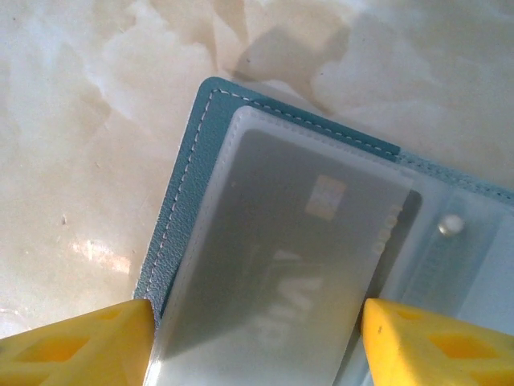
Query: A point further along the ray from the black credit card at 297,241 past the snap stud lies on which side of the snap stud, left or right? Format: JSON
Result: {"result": "right"}
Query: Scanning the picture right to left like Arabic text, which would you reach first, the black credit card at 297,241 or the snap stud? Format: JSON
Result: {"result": "the snap stud"}
